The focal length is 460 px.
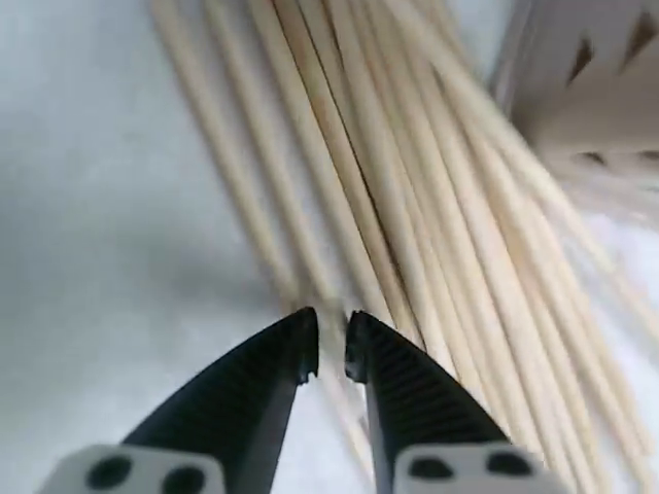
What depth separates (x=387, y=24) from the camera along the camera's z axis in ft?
0.391

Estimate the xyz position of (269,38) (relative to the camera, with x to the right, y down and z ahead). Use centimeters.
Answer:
(-1.8, -5.3, 11.8)

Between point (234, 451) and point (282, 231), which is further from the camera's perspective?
point (282, 231)

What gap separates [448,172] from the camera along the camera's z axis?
0.128m

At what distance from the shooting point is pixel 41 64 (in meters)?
0.115

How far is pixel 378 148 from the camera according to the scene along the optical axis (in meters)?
0.122

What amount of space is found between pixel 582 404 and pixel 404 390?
7.7 cm

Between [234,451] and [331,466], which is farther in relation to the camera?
[331,466]

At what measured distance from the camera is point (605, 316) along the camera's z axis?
0.457 feet

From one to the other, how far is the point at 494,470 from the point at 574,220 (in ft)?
0.268

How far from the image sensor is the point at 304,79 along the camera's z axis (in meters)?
0.120

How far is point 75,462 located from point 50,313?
6.4 cm

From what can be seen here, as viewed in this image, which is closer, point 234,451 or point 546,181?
point 234,451

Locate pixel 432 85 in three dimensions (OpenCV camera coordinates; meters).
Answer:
(0.025, -0.043, 0.123)

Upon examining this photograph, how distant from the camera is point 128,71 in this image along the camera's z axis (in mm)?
118

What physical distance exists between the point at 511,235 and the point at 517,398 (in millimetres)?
49

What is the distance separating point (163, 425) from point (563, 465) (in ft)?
0.399

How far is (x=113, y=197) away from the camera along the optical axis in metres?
0.122

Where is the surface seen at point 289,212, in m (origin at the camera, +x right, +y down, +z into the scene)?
(-0.013, -0.009, 0.124)

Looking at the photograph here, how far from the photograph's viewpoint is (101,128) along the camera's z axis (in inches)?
4.68

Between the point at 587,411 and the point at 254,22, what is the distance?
0.147m
